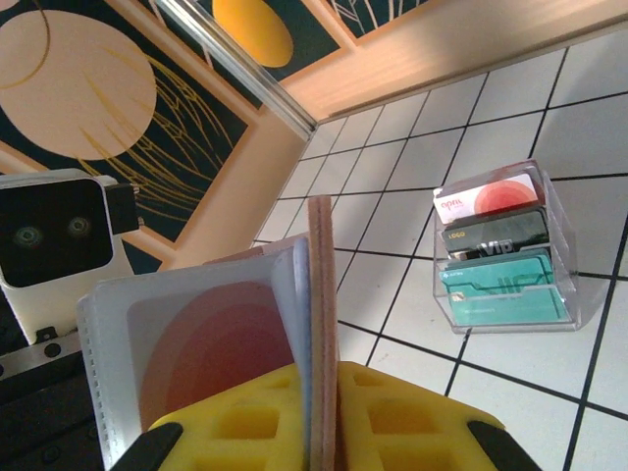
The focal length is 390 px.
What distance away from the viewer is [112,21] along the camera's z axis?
69.7cm

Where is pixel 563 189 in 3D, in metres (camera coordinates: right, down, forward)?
(0.239, -0.048, 0.367)

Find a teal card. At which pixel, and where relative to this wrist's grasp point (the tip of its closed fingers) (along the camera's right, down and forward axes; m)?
[500, 289], offset (0.154, 0.008, 0.229)

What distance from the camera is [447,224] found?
1.218 feet

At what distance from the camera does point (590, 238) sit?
1.072 feet

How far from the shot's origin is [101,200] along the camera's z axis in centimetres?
16.3

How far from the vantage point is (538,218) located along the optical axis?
0.308 meters

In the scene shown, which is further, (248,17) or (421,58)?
(248,17)

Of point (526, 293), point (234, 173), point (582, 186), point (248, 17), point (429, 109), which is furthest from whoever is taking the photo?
point (234, 173)

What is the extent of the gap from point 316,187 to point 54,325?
1.894 feet

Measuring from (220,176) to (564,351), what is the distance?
0.698 m

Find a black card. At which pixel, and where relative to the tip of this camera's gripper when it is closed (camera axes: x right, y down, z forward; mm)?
(496, 235), offset (155, -38, 240)

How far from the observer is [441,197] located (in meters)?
0.366

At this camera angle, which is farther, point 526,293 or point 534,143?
point 534,143

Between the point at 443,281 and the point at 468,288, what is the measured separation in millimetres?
24

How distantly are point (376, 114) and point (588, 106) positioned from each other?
1.190ft

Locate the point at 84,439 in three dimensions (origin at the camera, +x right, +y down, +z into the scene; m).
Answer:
(-0.095, 0.083, 0.159)

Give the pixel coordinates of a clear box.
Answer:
(557,245)

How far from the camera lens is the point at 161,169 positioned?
76.1 centimetres

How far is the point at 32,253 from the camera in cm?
14.8
